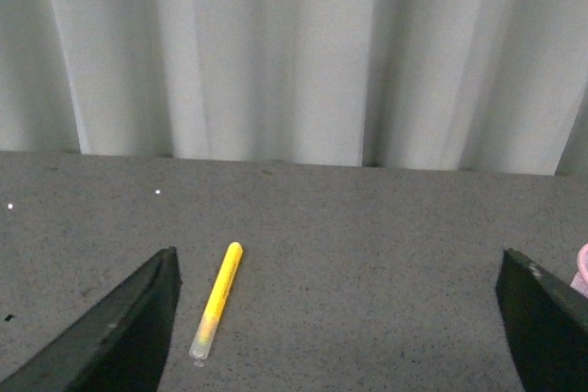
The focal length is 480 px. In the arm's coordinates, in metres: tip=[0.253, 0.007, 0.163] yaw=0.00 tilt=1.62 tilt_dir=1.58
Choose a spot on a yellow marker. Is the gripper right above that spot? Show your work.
Yellow marker: pixel (201, 343)
Going straight down, the gripper lands: below the image
Error right in the image ~ -0.075 m
Error up in the image ~ 0.206 m
Image right, in the arm's axes = (cos(yaw), sin(yaw)) = (cos(0.00), sin(0.00)) = (1.000, 0.000)
Image up, in the arm's axes = (-sin(yaw), cos(yaw)) = (0.000, 1.000)
Move = error right * image right + error up * image up = -0.075 * (1.000, 0.000) + 0.206 * (0.000, 1.000) = (-0.075, 0.206) m
Target = tip + move = (0.253, 0.007) + (-0.075, 0.206) = (0.178, 0.213) m
Length of the move = sqrt((-0.075)**2 + 0.206**2) = 0.219 m
Lined up (within 0.02 m)? 0.219 >= 0.02, so no
